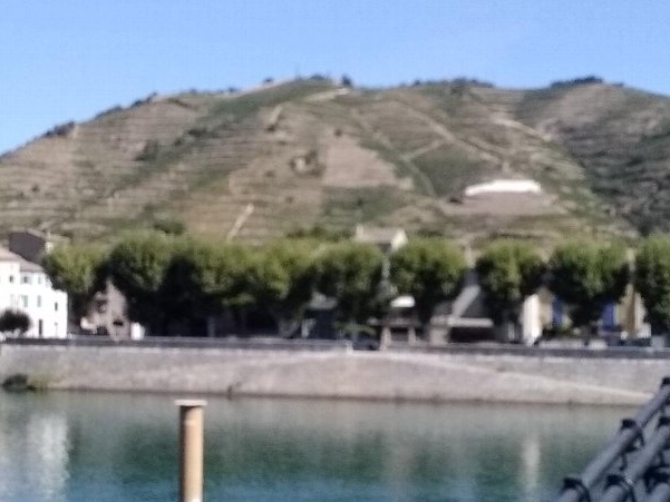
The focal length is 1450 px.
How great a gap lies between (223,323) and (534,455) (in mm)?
29275

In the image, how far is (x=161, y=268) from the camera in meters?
56.1

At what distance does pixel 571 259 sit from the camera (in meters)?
51.8

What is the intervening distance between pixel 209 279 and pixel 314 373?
10213 mm

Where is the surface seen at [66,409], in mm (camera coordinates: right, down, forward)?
(-7845, 4622, 42033)

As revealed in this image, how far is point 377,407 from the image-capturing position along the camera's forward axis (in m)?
43.2

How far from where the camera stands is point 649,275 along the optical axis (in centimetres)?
5071

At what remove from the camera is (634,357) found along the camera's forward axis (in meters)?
43.5

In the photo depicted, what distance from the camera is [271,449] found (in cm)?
3174

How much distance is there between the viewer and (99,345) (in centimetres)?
4901

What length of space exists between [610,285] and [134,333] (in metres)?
19.2

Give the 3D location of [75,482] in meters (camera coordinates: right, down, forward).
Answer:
(-4.83, 4.31, 26.72)

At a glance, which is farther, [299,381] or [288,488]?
[299,381]

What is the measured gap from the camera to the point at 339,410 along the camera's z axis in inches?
1659

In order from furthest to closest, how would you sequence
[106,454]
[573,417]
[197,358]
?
[197,358] > [573,417] > [106,454]

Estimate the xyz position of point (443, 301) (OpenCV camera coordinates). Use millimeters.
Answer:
(4122, 1918, 55409)

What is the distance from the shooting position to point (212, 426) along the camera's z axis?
36.3 m

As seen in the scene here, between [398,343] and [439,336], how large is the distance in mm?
8367

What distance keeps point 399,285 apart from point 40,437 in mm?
22554

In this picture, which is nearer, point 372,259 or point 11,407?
point 11,407

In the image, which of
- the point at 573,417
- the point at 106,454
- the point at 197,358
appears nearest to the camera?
the point at 106,454

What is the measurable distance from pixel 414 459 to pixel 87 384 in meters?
19.9

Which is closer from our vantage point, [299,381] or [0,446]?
[0,446]
